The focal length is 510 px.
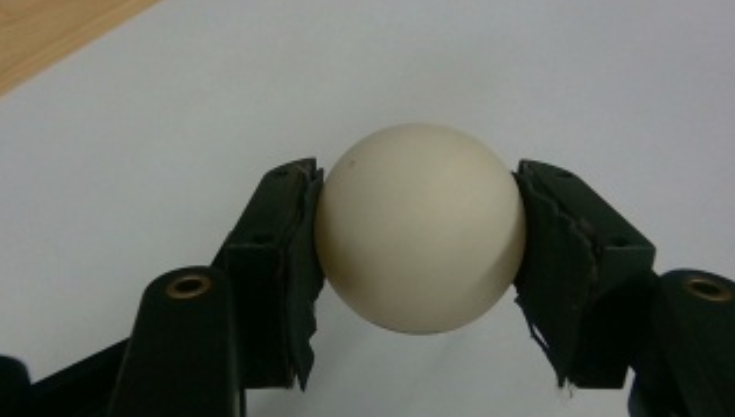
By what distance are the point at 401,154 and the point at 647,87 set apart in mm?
222

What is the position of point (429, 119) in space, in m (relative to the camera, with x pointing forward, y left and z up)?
(0.231, -0.028, 0.041)

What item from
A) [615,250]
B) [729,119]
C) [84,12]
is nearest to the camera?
[615,250]

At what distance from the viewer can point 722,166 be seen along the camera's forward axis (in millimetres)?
225

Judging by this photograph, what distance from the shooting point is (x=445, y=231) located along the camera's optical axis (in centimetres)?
7.3

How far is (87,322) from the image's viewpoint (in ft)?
0.600

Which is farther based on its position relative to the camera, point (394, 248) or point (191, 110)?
point (191, 110)

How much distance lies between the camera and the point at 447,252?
0.073 meters

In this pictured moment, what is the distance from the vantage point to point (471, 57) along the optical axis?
0.824 feet

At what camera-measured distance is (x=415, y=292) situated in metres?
0.075

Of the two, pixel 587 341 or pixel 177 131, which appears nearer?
pixel 587 341

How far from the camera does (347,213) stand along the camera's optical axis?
78 millimetres

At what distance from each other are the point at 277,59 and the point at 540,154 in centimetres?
13.3

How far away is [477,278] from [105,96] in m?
0.217

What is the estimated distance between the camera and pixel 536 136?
0.752ft

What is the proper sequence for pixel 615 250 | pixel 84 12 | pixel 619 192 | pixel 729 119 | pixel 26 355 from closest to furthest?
pixel 615 250 → pixel 26 355 → pixel 619 192 → pixel 729 119 → pixel 84 12

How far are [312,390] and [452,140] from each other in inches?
4.91

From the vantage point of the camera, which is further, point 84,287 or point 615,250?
point 84,287

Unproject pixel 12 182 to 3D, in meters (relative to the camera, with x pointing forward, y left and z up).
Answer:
(0.208, 0.147, 0.011)

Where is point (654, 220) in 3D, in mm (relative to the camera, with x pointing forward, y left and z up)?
(211, -121, -5)

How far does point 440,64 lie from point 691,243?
13.6 centimetres

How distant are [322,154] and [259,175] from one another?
1.12 inches

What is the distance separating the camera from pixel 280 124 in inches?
8.95
